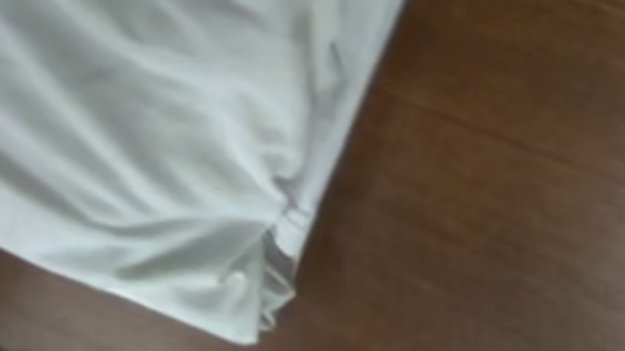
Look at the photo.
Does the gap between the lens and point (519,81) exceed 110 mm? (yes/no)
Yes
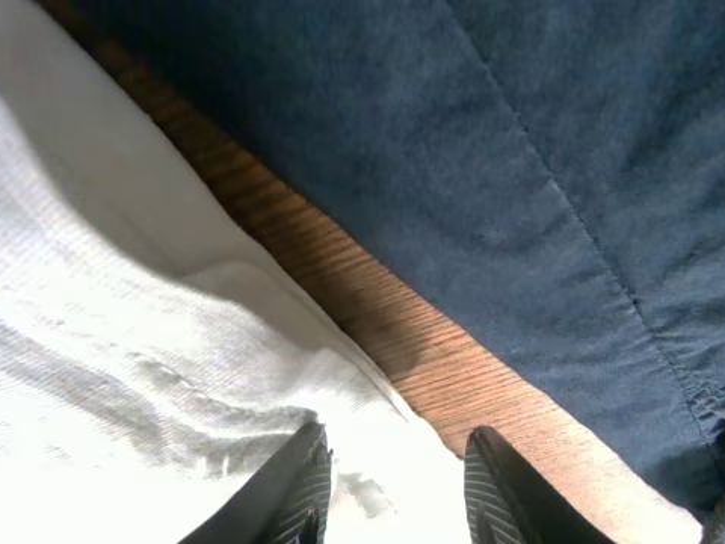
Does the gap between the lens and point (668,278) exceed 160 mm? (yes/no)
No
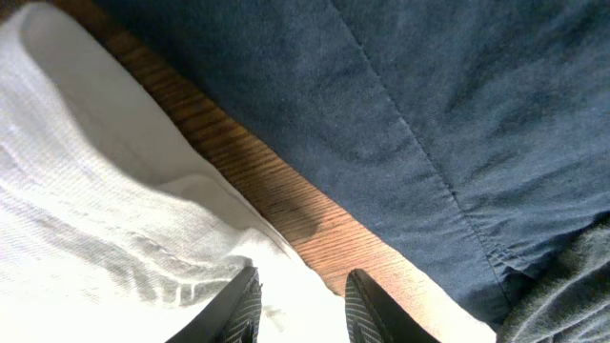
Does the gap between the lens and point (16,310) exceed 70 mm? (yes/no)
Yes
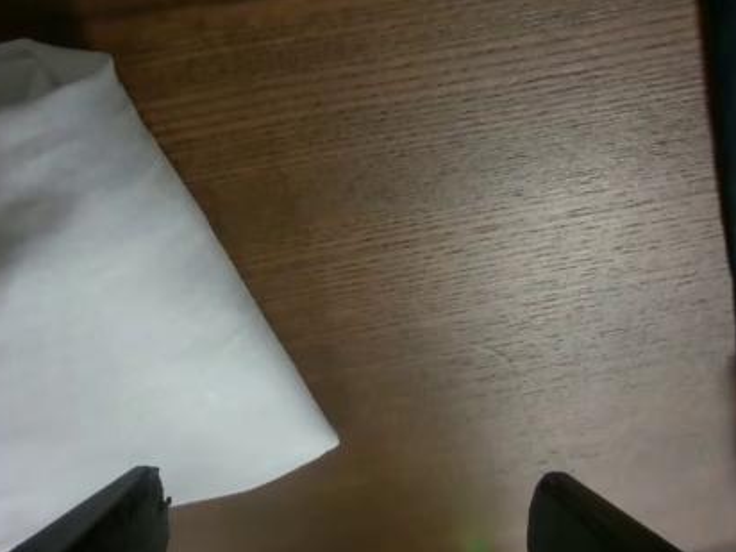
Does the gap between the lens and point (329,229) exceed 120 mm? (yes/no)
Yes
